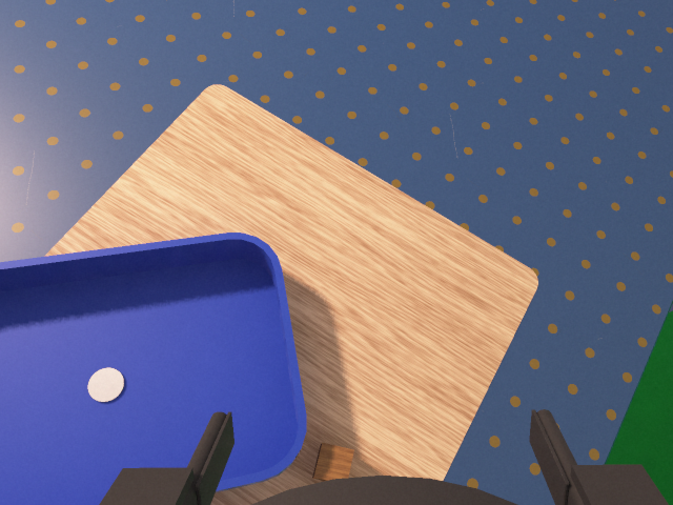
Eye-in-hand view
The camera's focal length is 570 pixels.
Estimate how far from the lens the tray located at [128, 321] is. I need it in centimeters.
Close to 45.6 cm.

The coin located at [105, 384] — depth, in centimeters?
It's about 43.5 cm away.

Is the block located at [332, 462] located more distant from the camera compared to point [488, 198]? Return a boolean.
False

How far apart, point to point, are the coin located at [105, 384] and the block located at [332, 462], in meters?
Close to 0.177 m.

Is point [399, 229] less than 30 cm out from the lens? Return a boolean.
False

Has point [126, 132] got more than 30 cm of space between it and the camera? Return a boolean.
True

